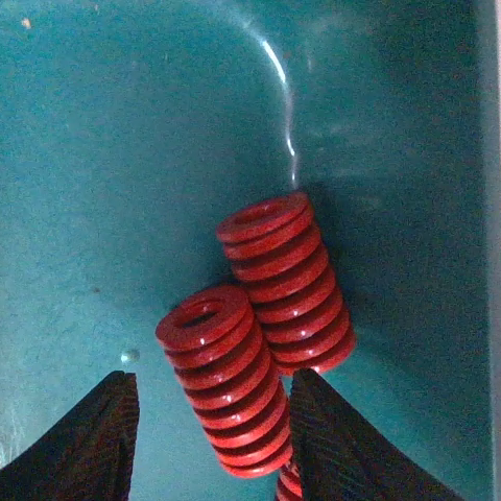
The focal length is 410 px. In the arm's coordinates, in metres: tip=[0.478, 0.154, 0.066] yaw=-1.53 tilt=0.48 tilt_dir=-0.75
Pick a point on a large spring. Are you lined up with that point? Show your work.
Large spring: pixel (216, 349)
Spot straight below the gripper: (197, 363)
Gap right in the picture ≈ 0.004 m
Gap up in the picture ≈ 0.004 m
Picture right, in the arm's axes = (cos(yaw), sin(yaw)) = (cos(-1.53), sin(-1.53)) = (0.041, -0.999)
Picture up, in the arm's axes = (-sin(yaw), cos(yaw)) = (0.999, 0.041)
Move = gap right × picture right + gap up × picture up = 0.004 × (0.041, -0.999) + 0.004 × (0.999, 0.041) = (0.004, -0.004) m
Goal = tip + move = (0.478, 0.154) + (0.004, -0.004) = (0.482, 0.150) m
Length of the move = √(0.004² + (-0.004)²) = 0.006 m
Lined up (within 0.02 m)? 0.006 < 0.02, so yes
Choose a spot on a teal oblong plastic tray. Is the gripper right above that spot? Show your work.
Teal oblong plastic tray: pixel (72, 143)
Spot straight below the gripper: (197, 363)
Gap right in the picture ≈ -0.029 m
Gap up in the picture ≈ 0.060 m
Picture right, in the arm's axes = (cos(yaw), sin(yaw)) = (cos(-1.53), sin(-1.53)) = (0.041, -0.999)
Picture up, in the arm's axes = (-sin(yaw), cos(yaw)) = (0.999, 0.041)
Move = gap right × picture right + gap up × picture up = -0.029 × (0.041, -0.999) + 0.060 × (0.999, 0.041) = (0.059, 0.031) m
Goal = tip + move = (0.478, 0.154) + (0.059, 0.031) = (0.537, 0.185) m
Length of the move = √(0.059² + 0.031²) = 0.067 m
Lined up (within 0.02 m)? 0.067 ≥ 0.02, so no
